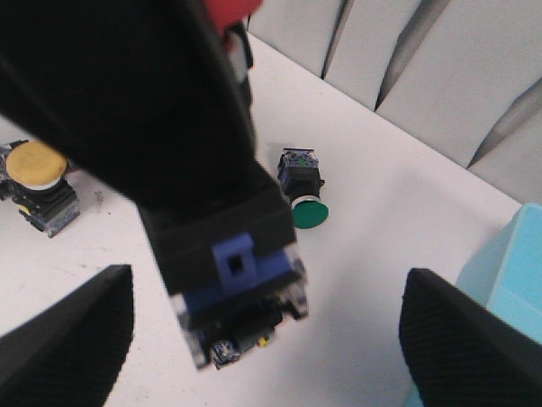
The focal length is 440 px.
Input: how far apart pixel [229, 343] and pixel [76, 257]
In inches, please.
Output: That's roughly 10.4 in.
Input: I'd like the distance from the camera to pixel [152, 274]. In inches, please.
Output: Close to 14.6 in.
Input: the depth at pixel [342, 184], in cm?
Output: 47.6 cm, roughly.
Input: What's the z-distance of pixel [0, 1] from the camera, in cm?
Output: I'd say 6.0 cm.
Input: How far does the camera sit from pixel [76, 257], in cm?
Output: It's about 36.0 cm away.
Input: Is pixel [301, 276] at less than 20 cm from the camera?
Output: yep
